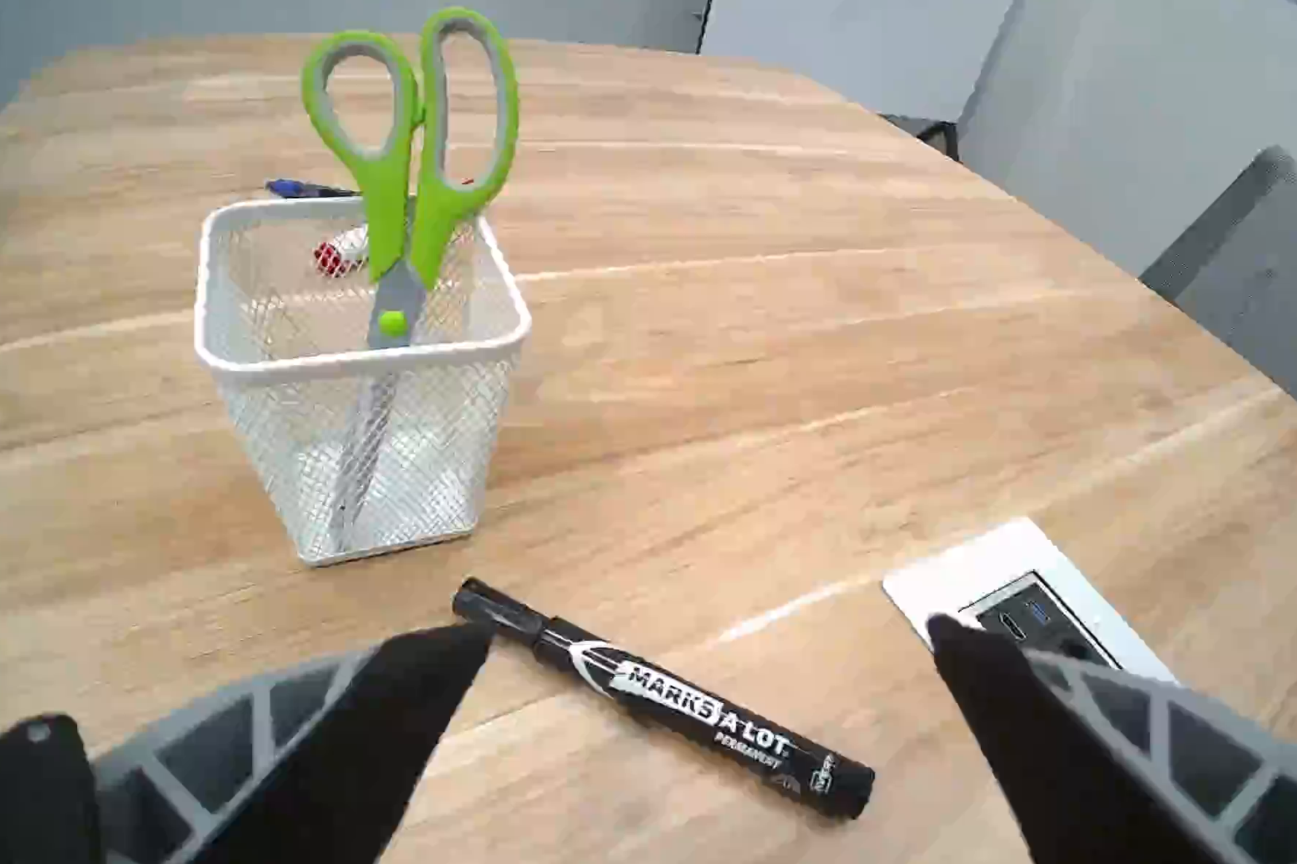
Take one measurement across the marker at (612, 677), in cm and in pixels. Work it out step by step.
Actual size ~ 16.5 cm
Edge pixels: (453, 600), (868, 802)
Size in the image = sqrt((868 - 453)**2 + (802 - 600)**2) = 462 px
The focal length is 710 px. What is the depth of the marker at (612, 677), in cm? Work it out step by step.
Distance = focal length * actual size / size in the image = 710 * 16.5 / 462 = 25.4 cm
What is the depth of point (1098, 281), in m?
0.70
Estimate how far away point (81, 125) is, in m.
0.45
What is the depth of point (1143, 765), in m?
0.07
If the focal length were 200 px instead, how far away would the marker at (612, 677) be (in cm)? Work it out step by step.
Distance = focal length * actual size / size in the image = 200 * 16.5 / 462 = 7.1 cm
